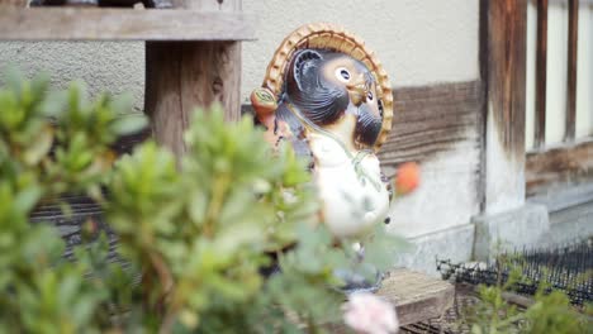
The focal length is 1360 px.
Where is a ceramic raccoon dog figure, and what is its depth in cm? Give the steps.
Location: (332, 120)
Edges: (304, 27), (363, 229)
Span in the image = sqrt((363 - 304)^2 + (229 - 27)^2) = 210 px
True span: about 42.6 cm
Depth = focal length * true span / span in the image = 1360 * 42.6 / 210 = 275.9 cm
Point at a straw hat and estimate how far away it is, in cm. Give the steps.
Location: (336, 44)
Edges: (283, 41), (390, 90)
Span in the image = sqrt((390 - 283)^2 + (90 - 41)^2) = 118 px
True span: about 24.2 cm
Depth = focal length * true span / span in the image = 1360 * 24.2 / 118 = 278.9 cm
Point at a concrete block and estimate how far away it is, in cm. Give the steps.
Location: (510, 230)
Edges: (474, 243), (548, 216)
Span in the image = sqrt((548 - 474)^2 + (243 - 216)^2) = 79 px
True span: about 24.3 cm
Depth = focal length * true span / span in the image = 1360 * 24.3 / 79 = 418.3 cm
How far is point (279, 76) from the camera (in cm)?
273.6
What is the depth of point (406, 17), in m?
3.839
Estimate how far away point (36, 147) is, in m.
2.085
